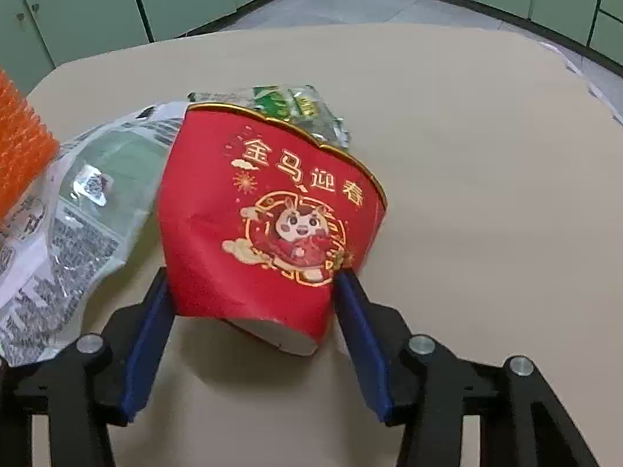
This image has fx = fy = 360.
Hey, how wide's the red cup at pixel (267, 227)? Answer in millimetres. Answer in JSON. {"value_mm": 74}
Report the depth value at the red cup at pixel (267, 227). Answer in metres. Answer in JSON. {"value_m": 0.112}
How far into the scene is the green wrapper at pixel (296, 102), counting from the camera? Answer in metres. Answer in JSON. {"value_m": 0.192}
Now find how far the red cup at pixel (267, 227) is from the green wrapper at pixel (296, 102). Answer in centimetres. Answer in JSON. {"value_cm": 10.2}
